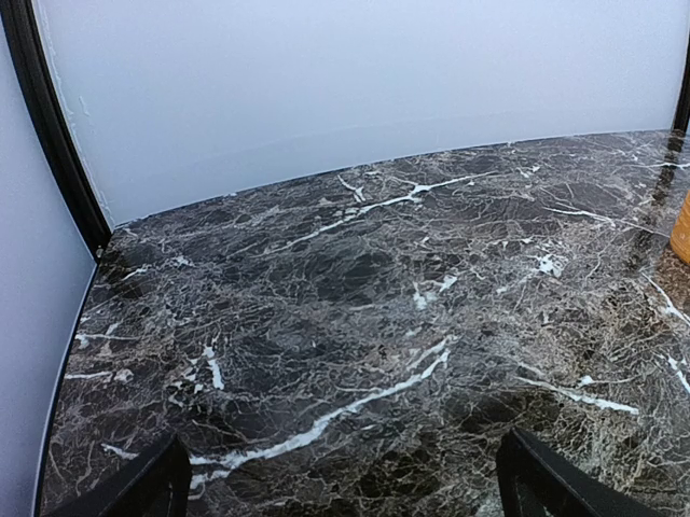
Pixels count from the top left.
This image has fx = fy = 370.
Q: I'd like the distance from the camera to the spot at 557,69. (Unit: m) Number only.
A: 0.455
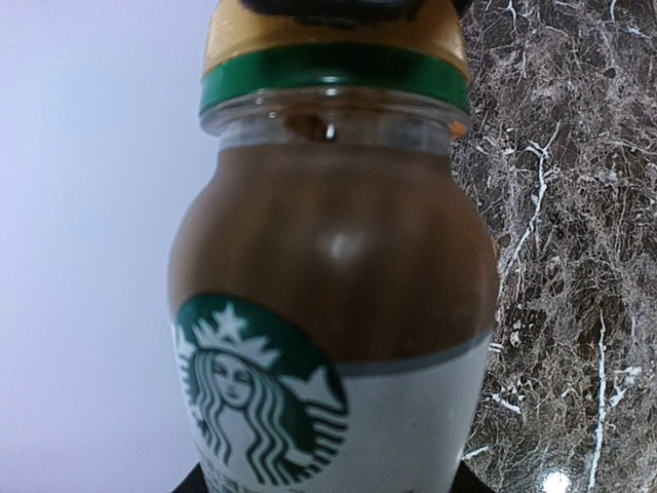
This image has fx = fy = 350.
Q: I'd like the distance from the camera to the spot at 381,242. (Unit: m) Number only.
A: 0.049
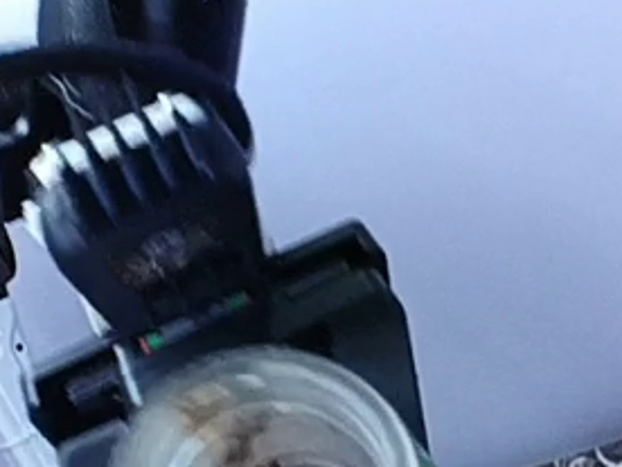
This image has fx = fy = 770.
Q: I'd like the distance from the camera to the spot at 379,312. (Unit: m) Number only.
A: 0.184
